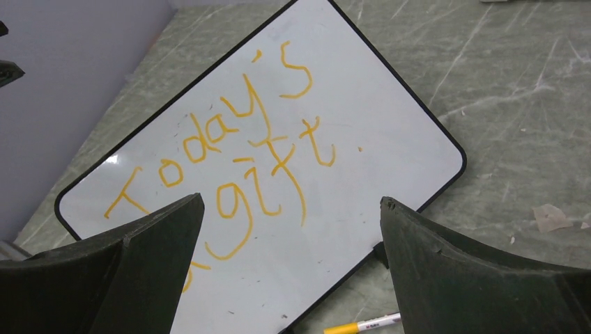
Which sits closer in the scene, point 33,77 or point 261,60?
point 261,60

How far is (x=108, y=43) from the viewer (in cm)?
73.8

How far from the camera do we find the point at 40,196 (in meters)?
0.673

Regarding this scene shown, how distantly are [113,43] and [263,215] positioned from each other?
2.239 ft

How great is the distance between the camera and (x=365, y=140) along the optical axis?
1.203 ft

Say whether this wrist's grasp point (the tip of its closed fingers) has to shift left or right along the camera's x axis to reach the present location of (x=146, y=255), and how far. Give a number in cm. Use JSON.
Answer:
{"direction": "left", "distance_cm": 4.4}

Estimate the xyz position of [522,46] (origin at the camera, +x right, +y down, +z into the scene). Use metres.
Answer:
(0.339, -0.183, 0.458)

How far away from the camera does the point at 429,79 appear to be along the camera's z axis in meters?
0.482

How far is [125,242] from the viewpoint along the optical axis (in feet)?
0.285

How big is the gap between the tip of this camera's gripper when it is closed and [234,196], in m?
0.222

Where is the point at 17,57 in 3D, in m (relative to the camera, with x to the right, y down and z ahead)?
(-0.564, -0.215, 0.595)

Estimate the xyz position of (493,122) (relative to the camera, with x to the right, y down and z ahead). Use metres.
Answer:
(0.269, -0.061, 0.418)

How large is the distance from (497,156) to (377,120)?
174 millimetres

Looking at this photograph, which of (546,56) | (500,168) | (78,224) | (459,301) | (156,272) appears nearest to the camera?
(459,301)

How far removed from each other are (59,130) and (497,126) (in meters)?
0.864

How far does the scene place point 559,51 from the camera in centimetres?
43.5

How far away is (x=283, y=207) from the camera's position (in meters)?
0.360

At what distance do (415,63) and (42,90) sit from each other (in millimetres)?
758

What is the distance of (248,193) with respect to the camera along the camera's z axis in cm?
35.9

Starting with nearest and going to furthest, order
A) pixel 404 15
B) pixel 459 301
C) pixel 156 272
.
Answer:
pixel 459 301, pixel 156 272, pixel 404 15

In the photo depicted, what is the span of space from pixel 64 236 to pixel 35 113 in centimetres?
27.7

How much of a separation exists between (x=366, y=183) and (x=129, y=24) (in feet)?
2.515

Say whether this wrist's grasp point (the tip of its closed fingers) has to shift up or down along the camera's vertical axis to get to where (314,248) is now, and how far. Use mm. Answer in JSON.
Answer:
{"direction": "down", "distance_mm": 80}

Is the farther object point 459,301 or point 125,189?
point 125,189

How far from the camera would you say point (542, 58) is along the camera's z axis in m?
0.438

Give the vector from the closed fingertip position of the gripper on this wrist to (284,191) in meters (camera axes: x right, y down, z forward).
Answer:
(-0.014, 0.012, 0.212)

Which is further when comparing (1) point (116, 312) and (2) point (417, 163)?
(2) point (417, 163)
